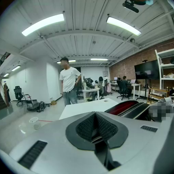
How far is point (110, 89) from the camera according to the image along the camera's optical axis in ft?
7.002

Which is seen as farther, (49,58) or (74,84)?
(49,58)

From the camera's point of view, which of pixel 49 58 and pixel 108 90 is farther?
pixel 49 58

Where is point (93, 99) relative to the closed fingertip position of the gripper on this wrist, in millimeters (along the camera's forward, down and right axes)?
(2214, 537, 260)

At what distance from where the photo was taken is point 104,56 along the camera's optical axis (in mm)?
3307

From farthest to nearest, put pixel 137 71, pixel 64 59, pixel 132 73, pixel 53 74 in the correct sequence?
pixel 53 74 > pixel 132 73 > pixel 137 71 > pixel 64 59

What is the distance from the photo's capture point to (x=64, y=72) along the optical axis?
124.0 centimetres

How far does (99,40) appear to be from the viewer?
1.816 meters

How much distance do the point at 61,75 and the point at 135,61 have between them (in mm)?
3609

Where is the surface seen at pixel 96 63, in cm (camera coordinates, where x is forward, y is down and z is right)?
(449.3, -218.2, 86.5)

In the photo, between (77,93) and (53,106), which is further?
(77,93)

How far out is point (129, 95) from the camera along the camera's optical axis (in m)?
2.102

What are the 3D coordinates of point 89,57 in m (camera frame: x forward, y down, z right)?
(3.261, -2.021, 0.112)

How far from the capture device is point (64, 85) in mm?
1262

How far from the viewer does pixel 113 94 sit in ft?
10.795

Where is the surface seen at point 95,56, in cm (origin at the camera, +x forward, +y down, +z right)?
(328.0, -212.3, 56.4)

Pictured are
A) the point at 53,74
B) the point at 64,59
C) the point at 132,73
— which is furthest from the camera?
the point at 53,74

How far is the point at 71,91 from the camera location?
50.41 inches

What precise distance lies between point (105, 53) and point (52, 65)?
3564 millimetres

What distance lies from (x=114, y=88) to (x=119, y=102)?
2.499m

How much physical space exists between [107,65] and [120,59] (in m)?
1.541

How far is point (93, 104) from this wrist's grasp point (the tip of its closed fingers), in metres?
0.495

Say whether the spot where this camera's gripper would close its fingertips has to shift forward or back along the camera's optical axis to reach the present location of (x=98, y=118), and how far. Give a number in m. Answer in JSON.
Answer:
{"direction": "back", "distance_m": 0.031}

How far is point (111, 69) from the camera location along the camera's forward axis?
4662 mm

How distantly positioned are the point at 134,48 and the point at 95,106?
12.179ft

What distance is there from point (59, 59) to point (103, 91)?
3.418 m

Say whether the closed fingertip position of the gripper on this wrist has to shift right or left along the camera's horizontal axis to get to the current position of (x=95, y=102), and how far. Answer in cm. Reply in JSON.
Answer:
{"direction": "right", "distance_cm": 8.5}
